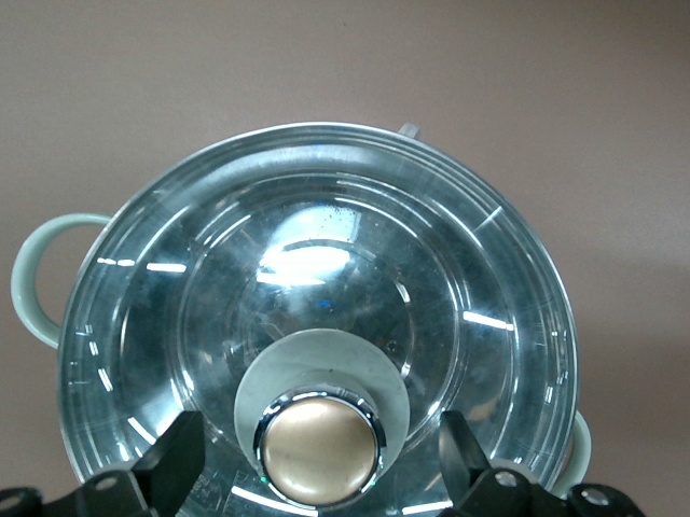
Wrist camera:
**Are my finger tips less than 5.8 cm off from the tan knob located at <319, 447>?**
Yes

